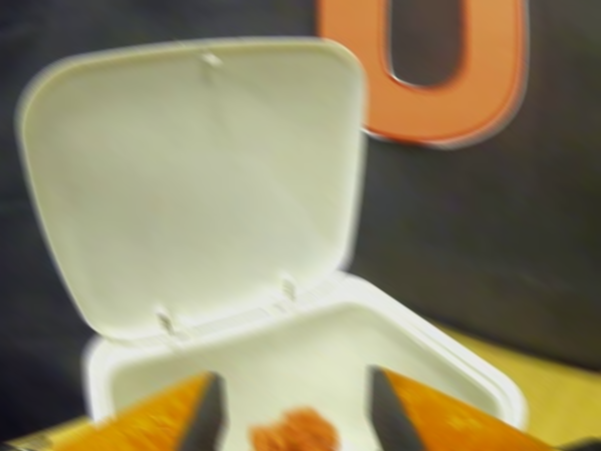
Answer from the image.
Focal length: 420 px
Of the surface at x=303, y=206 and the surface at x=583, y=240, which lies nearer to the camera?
surface at x=303, y=206
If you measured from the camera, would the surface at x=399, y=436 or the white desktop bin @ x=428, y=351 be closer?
surface at x=399, y=436
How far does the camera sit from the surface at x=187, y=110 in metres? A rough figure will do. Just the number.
0.21
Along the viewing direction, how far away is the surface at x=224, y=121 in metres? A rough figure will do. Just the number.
0.22
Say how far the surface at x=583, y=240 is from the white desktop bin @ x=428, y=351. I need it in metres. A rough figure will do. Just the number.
0.31
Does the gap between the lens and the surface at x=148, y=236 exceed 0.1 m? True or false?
True.
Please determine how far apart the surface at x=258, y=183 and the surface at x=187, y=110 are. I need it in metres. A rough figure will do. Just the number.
0.07
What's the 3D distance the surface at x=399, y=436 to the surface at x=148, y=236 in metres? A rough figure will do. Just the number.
0.19
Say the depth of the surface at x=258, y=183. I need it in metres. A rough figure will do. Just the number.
0.26
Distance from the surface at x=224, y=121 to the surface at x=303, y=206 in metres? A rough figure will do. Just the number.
0.09
